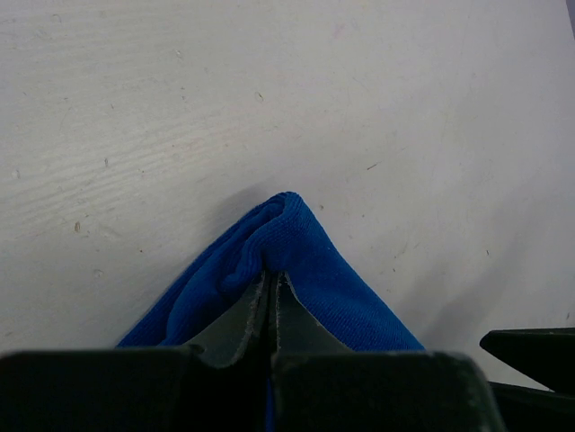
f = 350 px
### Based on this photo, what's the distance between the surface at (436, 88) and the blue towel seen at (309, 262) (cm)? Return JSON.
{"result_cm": 18.4}

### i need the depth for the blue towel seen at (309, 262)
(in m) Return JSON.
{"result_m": 0.155}

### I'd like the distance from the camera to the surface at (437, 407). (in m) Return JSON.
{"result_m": 0.031}

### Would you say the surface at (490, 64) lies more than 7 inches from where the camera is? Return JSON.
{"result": true}

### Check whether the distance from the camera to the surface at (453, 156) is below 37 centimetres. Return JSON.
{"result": true}

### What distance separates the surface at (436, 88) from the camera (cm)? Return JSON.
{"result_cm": 25.8}

